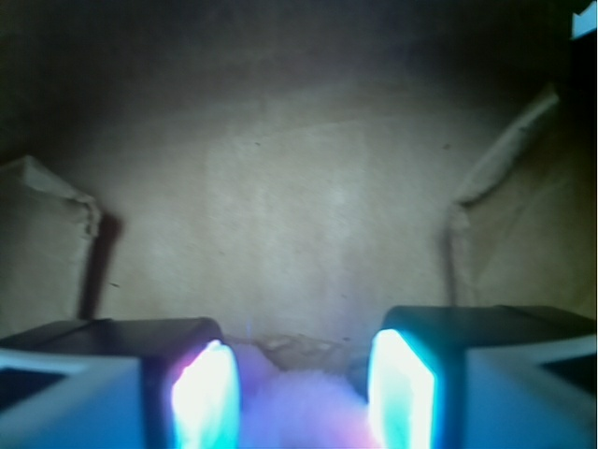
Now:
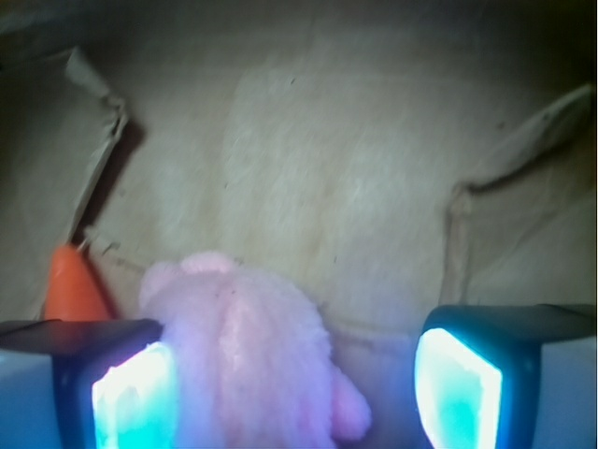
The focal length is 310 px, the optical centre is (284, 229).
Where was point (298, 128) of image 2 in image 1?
[275, 185]
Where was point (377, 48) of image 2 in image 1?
[326, 99]
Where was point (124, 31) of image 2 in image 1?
[76, 125]
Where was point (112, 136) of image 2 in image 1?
[88, 233]
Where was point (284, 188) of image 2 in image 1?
[278, 243]
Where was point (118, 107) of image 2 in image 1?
[86, 203]
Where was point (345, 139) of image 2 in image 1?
[320, 186]
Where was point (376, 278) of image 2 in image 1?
[385, 303]
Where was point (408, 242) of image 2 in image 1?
[403, 263]
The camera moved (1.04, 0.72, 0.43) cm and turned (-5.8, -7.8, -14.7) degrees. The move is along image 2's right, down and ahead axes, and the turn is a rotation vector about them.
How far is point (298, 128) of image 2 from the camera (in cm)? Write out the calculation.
Same point in image 1: (275, 185)
Lens distortion: small
Corrected for the turn = (275, 185) rotated by (5.8, 7.8, 14.7) degrees = (333, 157)
Shift in x = 333 − 298 = 35 px
Pixels from centre = 333 − 284 = 49 px
Depth = (focal length × move right − pixels from centre × move ahead) ÷ shift = (310 × 1.04 − 49 × 0.43) ÷ 35 = (322.4 − 21.07) ÷ 35 = 301.33 ÷ 35 = 8.6 cm
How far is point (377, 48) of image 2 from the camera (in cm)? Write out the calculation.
Same point in image 1: (326, 99)
Lens distortion: too large to triangulate
Estimated depth ≈ 8.4 cm
